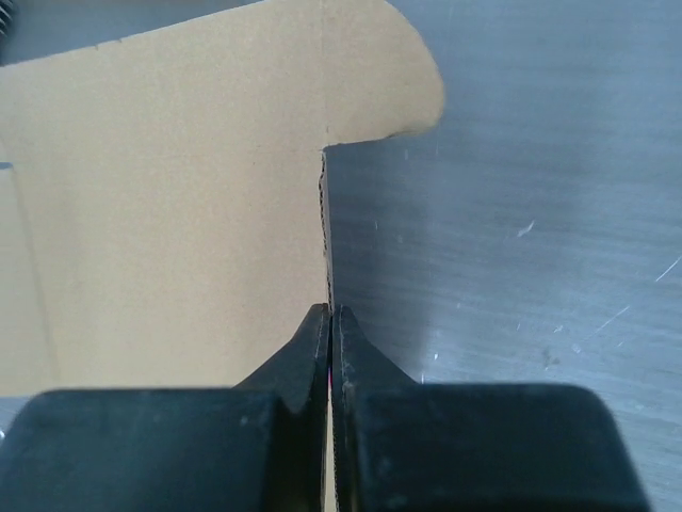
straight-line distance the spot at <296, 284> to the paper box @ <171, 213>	4.5 in
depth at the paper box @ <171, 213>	12.9 in
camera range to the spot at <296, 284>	12.6 in
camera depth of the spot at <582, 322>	11.1 in
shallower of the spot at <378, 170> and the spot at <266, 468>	The spot at <266, 468>
